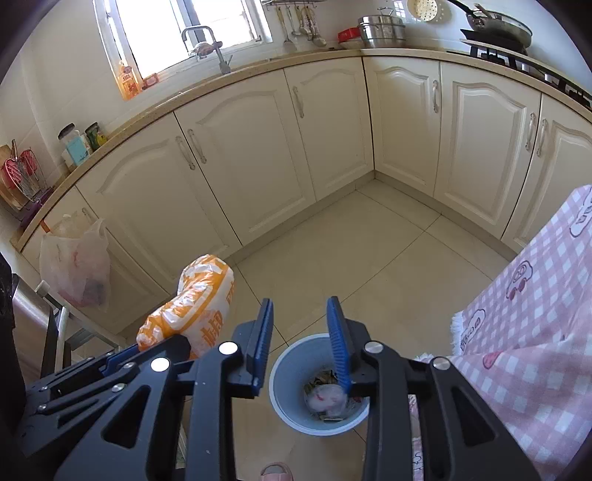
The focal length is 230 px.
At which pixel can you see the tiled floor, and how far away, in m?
(370, 266), 0.910 m

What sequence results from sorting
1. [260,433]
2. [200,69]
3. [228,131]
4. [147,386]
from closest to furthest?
[147,386] → [260,433] → [228,131] → [200,69]

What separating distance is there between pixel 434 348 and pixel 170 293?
3.670ft

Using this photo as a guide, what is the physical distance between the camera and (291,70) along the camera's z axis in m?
0.673

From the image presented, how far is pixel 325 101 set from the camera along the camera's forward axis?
0.831 m

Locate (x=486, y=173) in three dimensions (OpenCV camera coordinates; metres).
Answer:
(0.743, -0.292, 0.634)

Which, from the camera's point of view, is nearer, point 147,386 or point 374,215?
point 147,386

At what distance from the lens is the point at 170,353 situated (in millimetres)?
108

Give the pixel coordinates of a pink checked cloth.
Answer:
(529, 333)

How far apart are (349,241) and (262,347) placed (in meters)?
0.973

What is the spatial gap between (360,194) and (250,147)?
0.687 m

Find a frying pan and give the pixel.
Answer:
[499, 27]

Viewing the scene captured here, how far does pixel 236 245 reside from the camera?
3.356ft

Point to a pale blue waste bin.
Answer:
(296, 414)

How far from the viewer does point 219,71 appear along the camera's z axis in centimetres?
93.9

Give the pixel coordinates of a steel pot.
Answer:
(381, 31)

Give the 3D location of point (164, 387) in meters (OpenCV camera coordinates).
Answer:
(-0.042, 0.044, 0.052)

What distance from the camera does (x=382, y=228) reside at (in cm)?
102.9

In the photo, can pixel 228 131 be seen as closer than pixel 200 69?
Yes

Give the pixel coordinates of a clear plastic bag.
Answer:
(79,269)

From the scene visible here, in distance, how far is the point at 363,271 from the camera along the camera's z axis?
903mm

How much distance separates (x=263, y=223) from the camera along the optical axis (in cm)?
104.2

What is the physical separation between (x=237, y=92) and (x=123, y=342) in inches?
51.64
